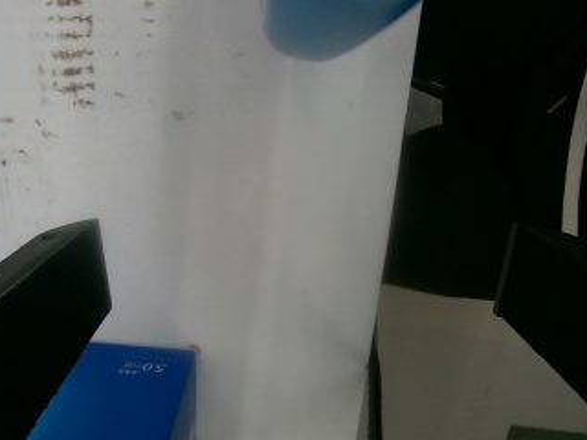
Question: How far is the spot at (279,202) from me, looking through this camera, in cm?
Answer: 30.1 cm

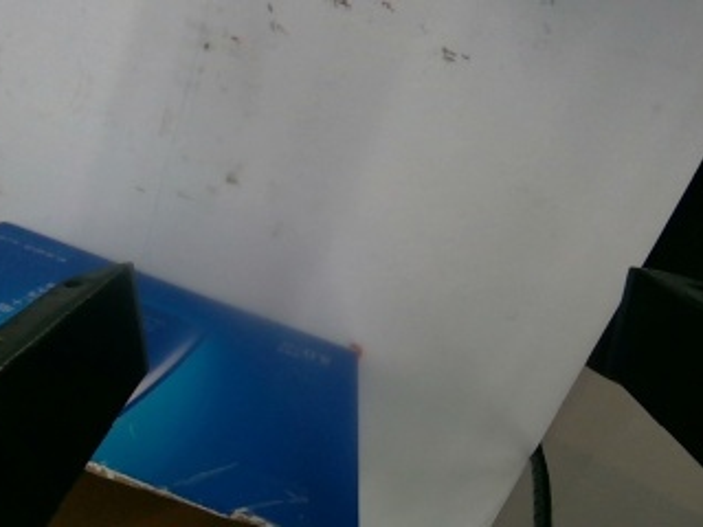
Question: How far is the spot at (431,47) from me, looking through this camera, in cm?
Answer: 26.9 cm

